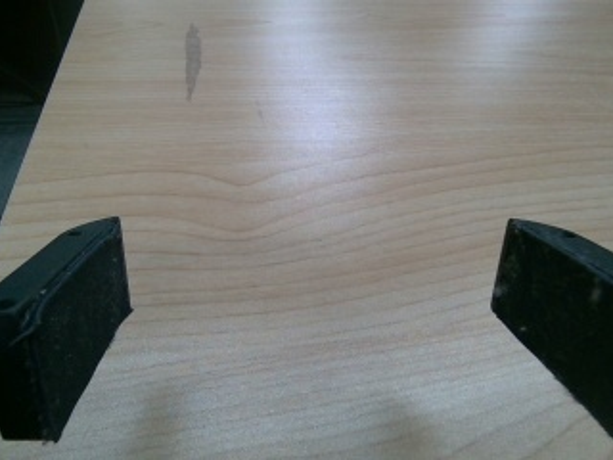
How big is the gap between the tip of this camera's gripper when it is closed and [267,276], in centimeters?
5.6

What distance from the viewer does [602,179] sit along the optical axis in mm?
218

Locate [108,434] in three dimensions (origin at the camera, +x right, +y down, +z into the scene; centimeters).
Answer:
(-6.0, 6.2, 12.0)

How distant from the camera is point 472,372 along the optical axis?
0.145 m

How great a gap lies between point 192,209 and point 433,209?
0.109m

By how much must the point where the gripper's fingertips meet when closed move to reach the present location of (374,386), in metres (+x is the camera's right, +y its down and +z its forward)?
(0.023, 0.049, 0.027)

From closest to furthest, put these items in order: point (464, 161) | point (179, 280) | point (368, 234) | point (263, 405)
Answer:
point (263, 405), point (179, 280), point (368, 234), point (464, 161)

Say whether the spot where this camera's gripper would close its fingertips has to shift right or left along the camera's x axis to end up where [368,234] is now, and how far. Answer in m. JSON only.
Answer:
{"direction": "right", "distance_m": 0.027}

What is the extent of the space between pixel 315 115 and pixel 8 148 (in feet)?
4.693

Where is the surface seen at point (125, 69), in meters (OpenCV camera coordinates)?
(-0.114, -0.101, 0.253)

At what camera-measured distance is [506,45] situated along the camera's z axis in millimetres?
310

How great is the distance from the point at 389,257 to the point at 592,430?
83mm

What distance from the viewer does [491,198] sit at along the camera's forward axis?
0.203m

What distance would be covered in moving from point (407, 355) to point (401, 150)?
0.113 metres

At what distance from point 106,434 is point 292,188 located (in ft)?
0.405

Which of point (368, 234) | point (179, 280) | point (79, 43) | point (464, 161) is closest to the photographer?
point (179, 280)

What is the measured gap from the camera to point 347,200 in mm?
194

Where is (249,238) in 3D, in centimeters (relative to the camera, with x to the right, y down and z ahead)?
(-2.4, 0.4, 17.5)

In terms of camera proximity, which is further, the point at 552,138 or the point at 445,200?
the point at 552,138

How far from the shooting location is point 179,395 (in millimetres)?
130

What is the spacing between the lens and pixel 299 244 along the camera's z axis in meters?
0.175

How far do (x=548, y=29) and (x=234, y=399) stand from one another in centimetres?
35.2

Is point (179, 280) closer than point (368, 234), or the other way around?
point (179, 280)

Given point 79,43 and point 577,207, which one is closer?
point 577,207

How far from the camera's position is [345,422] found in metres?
0.130

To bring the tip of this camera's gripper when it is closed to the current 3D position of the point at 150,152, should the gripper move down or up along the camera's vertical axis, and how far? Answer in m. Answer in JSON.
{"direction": "up", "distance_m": 0.041}

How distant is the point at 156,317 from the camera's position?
0.482 ft
